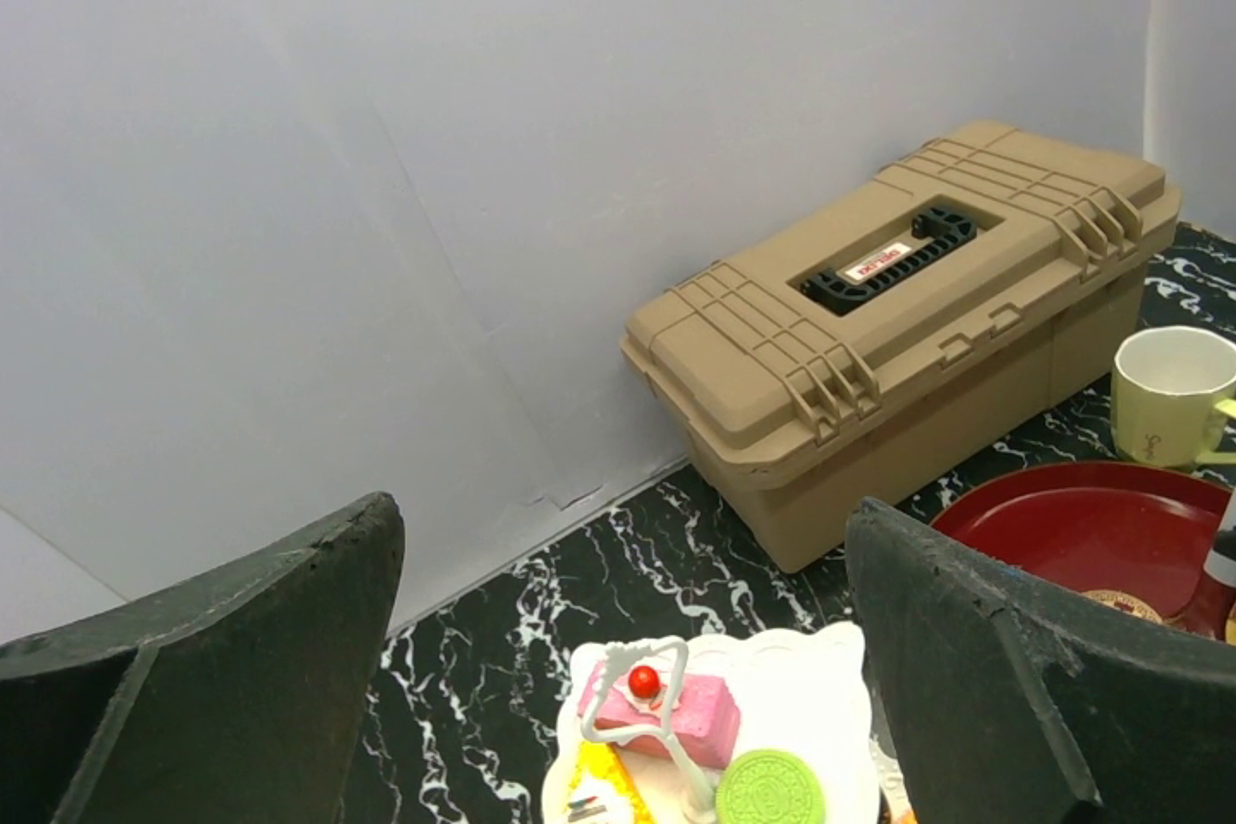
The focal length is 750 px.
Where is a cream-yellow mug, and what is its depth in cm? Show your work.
Pixel: (1175, 364)
Opposite edges: (1185, 327), (1185, 467)
Span in pixels = 467 - 327 = 140 px
True span ≈ 11.3 cm
Distance from the camera = focal length * true span / span in pixels = 750 * 11.3 / 140 = 60.5 cm
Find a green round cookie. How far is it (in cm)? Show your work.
Pixel: (771, 793)
Opposite edges: (718, 786), (819, 786)
Span in pixels = 819 - 718 = 101 px
True span ≈ 4.1 cm
Distance from the camera = focal length * true span / span in pixels = 750 * 4.1 / 101 = 30.4 cm
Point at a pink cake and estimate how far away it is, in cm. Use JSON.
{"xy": [704, 716], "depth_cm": 31.0}
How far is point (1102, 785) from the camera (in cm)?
6.8
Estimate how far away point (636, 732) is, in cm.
26.6
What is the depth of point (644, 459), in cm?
85.2
